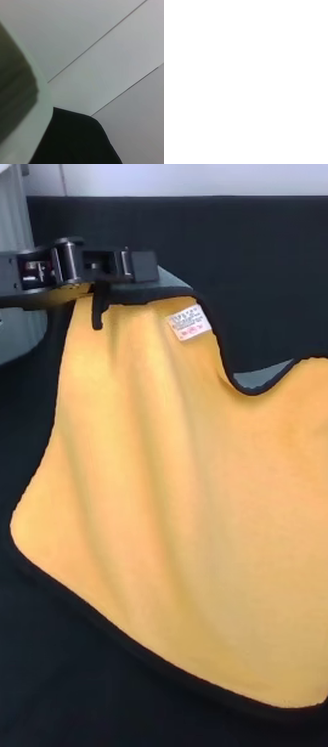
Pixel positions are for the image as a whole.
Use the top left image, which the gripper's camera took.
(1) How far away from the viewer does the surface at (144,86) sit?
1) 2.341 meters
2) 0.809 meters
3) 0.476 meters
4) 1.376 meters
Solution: 2) 0.809 meters
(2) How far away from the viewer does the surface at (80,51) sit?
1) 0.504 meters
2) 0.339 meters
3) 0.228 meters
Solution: 1) 0.504 meters
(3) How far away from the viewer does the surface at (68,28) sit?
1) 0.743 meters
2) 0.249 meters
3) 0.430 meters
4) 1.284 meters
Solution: 3) 0.430 meters
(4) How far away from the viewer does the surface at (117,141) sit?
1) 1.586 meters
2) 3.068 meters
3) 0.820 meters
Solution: 3) 0.820 meters
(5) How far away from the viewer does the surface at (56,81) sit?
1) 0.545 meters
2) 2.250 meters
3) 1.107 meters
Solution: 1) 0.545 meters
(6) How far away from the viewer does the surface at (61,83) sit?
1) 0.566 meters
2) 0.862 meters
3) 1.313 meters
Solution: 1) 0.566 meters
